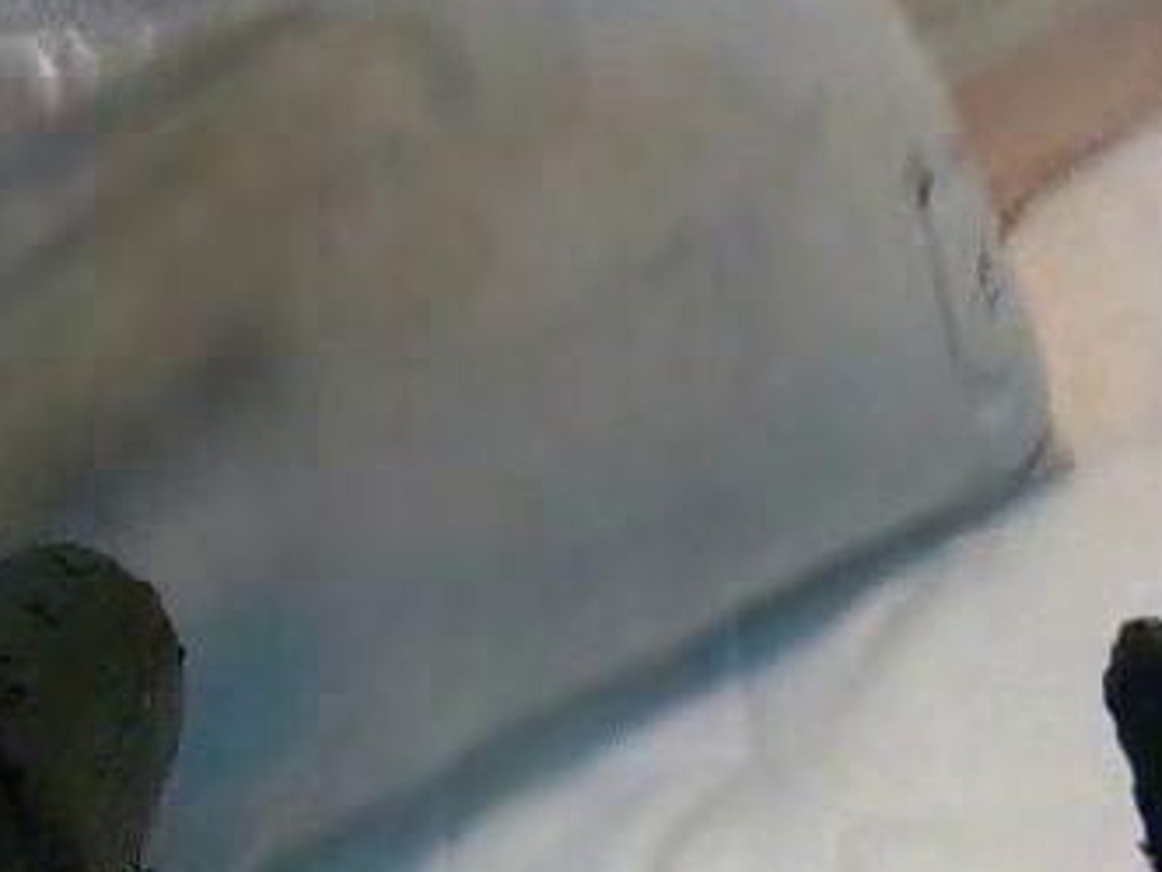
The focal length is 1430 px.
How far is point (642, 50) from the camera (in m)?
0.375
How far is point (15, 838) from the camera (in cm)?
7.4
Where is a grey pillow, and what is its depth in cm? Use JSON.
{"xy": [509, 306], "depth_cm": 35.9}
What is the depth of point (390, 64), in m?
0.345
